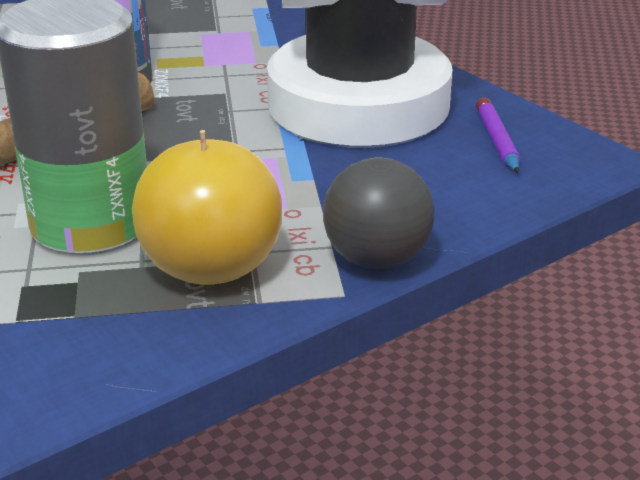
Input: How much distance separates the camera from the can at x=75, y=120? Round it. Use a full sentence.
Output: The depth of the can at x=75, y=120 is 52 cm.
Input: Compared with the pen at x=498, y=134, is the ball at x=378, y=213 closer to the camera? Answer yes or no.
Output: yes
Input: Say the depth of the spot at pixel x=381, y=69. Round it. Use a full sentence.
Output: From the look of it, the spot at pixel x=381, y=69 is 67 cm from the camera.
Input: depth from camera for the spot at pixel x=419, y=32
Round it. Use a full sentence.
Output: The picture puts the spot at pixel x=419, y=32 at a depth of 246 cm.
Input: Could you check if the spot at pixel x=544, y=90 is closer to the camera than 90 cm? Answer yes or no.
Output: no
Input: is the spot at pixel x=620, y=466 nearer to camera compared to the spot at pixel x=588, y=97
Answer yes or no.
Output: yes
